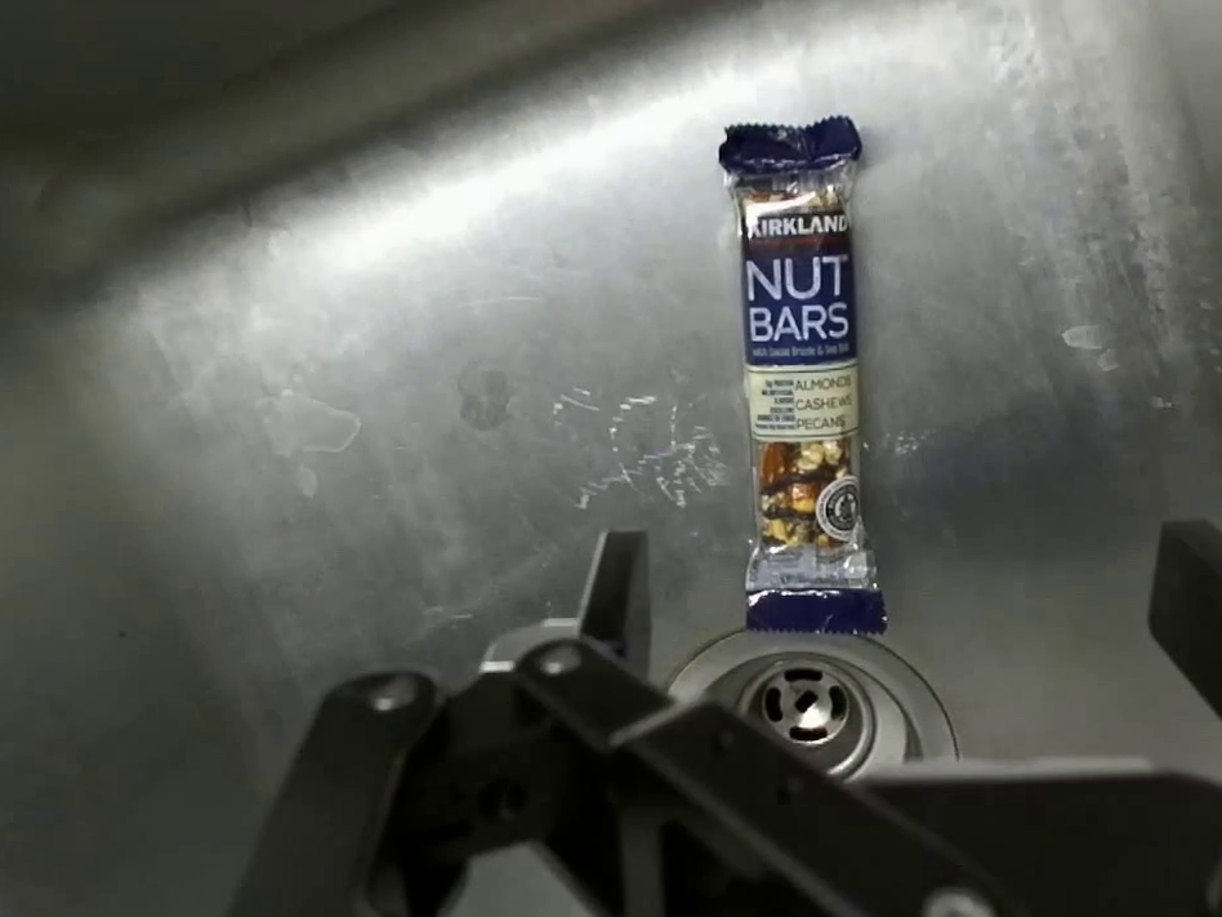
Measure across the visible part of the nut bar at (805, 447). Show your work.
True span ≈ 15.9 cm
Opposite edges: (789, 126), (815, 630)
Span in the image = √((815 - 789)² + (630 - 126)²) = 505 px
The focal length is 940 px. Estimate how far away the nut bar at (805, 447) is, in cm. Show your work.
Depth = focal length × true span / span in the image = 940 × 15.9 / 505 = 29.6 cm
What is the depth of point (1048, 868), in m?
0.082
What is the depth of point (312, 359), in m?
0.323
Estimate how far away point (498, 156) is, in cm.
30.1
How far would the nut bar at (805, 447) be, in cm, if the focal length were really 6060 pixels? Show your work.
Depth = focal length × true span / span in the image = 6060 × 15.9 / 505 = 190.8 cm
